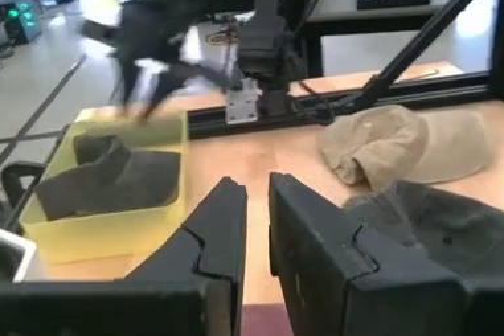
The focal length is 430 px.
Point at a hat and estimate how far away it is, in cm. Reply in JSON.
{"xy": [386, 144], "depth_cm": 53.6}
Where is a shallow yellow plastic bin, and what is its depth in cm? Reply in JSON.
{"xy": [131, 232], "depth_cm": 48.3}
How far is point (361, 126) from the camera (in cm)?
59.9
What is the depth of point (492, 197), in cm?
49.8
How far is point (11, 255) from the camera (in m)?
0.34
